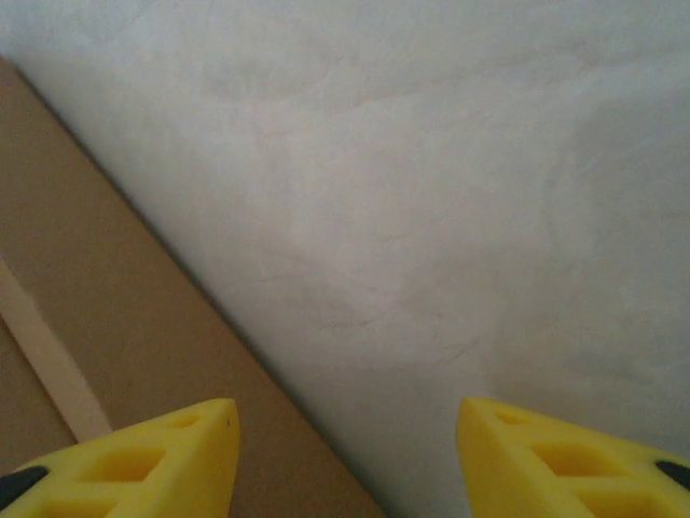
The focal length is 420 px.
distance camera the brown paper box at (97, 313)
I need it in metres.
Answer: 0.117
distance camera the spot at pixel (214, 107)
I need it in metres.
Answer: 0.132
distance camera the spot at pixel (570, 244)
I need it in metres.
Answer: 0.084
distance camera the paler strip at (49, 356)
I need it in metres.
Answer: 0.111
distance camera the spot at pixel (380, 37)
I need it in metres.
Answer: 0.098
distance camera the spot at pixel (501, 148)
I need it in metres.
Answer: 0.088
